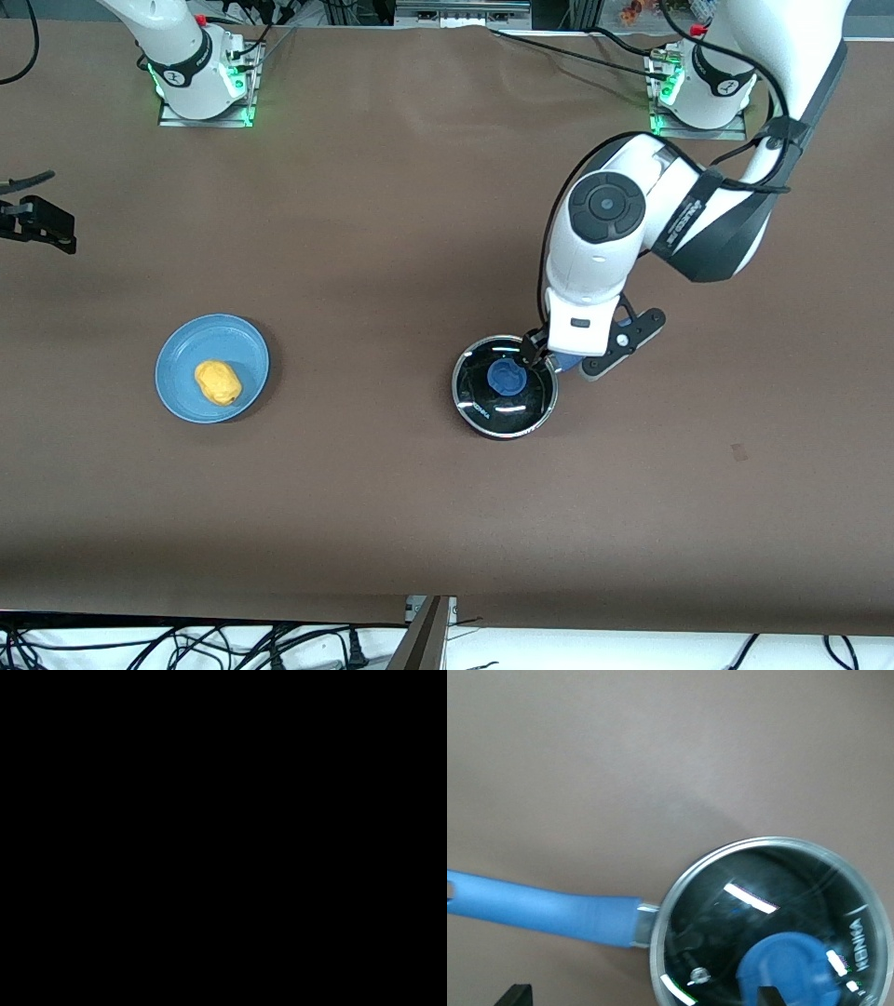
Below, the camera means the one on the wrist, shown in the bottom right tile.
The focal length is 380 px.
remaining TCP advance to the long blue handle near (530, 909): 4.0 inches
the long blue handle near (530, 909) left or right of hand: left
